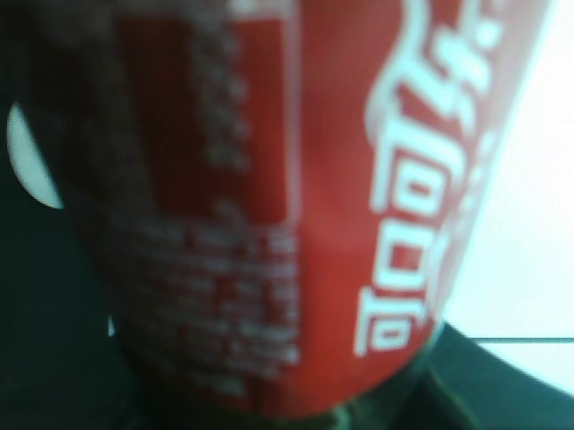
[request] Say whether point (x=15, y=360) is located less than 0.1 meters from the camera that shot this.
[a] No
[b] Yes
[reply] a
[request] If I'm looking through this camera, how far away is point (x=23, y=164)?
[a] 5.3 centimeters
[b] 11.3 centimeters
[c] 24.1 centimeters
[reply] c
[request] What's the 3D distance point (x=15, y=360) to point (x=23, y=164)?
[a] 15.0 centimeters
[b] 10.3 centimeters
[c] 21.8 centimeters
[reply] b
